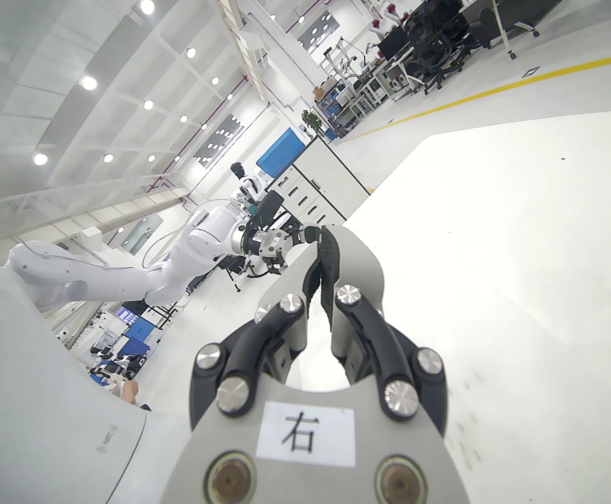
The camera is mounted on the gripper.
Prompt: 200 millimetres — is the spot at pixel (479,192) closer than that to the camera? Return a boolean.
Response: false

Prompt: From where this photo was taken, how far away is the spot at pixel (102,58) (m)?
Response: It's 2.729 metres away.

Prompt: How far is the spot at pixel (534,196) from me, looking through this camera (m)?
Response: Somewhere near 0.273 metres.

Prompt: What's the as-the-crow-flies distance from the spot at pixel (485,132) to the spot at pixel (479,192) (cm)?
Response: Straight line: 17.9 centimetres.

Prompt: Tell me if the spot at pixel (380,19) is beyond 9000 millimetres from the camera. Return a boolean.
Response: false

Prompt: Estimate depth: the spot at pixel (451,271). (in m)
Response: Its depth is about 0.301 metres.

